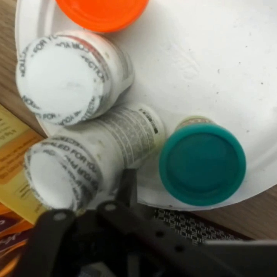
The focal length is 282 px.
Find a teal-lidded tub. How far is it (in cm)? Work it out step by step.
Position in the image: (202, 165)
Edges: (158, 164), (246, 164)
Size in the image = 246 - 158 = 88 px
Real size ≈ 5.1 cm
Distance from the camera = focal length × real size / size in the image = 282 × 5.1 / 88 = 16.3 cm
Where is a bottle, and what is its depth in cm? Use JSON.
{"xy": [97, 154], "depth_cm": 13.4}
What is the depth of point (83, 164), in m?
0.127
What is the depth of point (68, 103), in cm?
12.6
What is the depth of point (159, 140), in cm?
20.2
